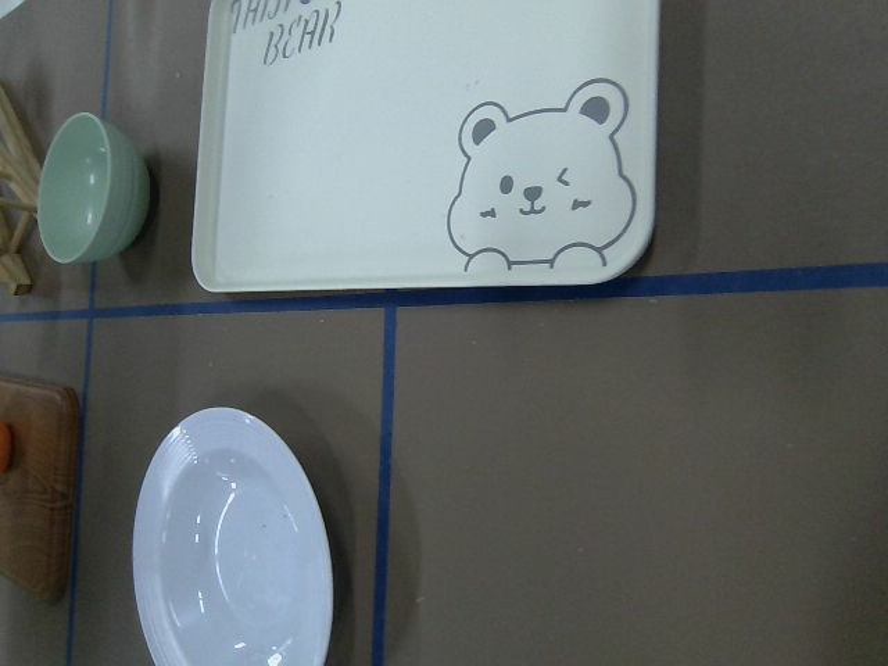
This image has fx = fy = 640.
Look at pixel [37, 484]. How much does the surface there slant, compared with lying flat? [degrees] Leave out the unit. 1
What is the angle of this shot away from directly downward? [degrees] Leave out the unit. 34
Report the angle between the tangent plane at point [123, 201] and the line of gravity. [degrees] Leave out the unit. 11
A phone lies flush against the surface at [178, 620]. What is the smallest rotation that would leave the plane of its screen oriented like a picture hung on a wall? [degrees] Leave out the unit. 64
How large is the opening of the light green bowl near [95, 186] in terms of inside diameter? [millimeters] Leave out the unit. 119
